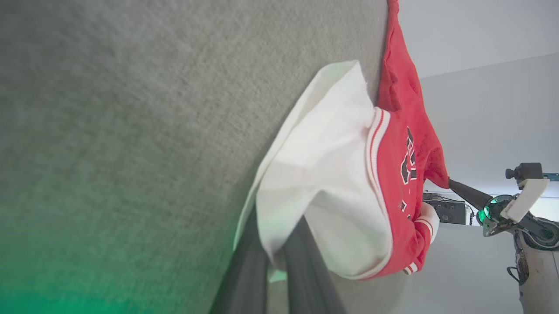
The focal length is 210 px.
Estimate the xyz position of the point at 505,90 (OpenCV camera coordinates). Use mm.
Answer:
(666, -177, 587)

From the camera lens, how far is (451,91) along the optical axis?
66.2cm

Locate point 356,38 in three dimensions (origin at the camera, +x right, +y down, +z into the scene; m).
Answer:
(0.058, -0.084, 0.157)

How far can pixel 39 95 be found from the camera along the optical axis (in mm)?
42

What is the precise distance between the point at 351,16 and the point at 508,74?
2.316 ft

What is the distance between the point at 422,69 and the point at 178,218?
775 mm

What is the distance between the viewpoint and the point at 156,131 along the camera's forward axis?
6.1 cm

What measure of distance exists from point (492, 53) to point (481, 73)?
0.07 m

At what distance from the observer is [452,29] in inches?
19.64

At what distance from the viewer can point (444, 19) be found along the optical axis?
485 millimetres

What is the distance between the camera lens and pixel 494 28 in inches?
18.14

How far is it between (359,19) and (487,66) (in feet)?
2.14

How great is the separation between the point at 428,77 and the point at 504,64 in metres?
0.18

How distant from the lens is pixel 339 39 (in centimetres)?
13.7

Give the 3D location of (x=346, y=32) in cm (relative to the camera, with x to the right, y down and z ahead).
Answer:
(4.7, -8.1, 14.4)

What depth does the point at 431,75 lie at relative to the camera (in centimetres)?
63.5

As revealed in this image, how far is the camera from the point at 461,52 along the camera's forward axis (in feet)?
1.78

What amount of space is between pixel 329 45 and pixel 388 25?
128 millimetres
